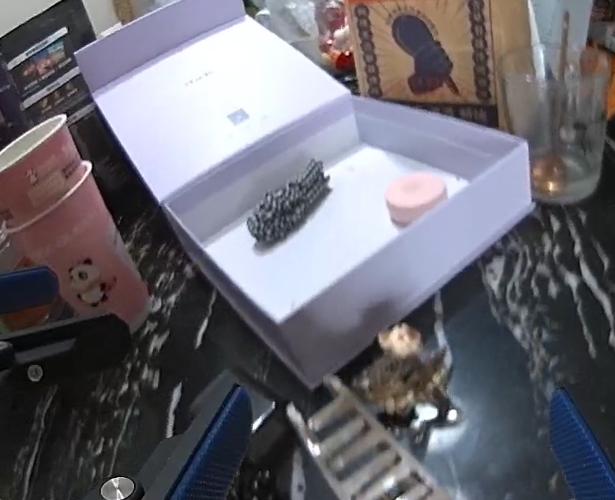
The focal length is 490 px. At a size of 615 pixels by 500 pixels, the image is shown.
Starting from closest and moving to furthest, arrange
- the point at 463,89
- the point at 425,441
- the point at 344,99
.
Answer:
the point at 425,441
the point at 463,89
the point at 344,99

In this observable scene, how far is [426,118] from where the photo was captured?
0.40m

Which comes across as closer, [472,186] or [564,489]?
[564,489]

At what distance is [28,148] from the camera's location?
34.5cm

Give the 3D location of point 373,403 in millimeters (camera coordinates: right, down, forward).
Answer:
(34, 84, 255)

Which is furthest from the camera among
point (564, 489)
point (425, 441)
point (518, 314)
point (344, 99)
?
point (344, 99)

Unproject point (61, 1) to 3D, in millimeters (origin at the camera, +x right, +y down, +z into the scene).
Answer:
(-310, -290, 477)

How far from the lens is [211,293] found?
397 millimetres

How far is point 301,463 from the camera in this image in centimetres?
25.1

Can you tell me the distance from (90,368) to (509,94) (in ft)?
1.00

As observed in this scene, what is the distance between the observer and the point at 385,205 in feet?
1.33

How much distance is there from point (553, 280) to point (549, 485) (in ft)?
0.47

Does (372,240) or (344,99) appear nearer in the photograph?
(372,240)

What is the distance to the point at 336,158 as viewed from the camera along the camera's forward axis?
50.0 centimetres

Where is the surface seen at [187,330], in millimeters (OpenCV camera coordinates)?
(-95, 62, 371)

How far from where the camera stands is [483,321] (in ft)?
0.93

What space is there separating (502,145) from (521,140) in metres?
0.02

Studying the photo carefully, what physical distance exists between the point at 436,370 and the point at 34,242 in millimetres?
285

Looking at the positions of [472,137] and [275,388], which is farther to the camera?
[472,137]

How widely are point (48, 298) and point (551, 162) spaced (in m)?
0.33

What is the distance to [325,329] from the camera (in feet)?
0.90

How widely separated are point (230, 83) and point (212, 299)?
0.24 metres

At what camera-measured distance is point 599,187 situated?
340mm
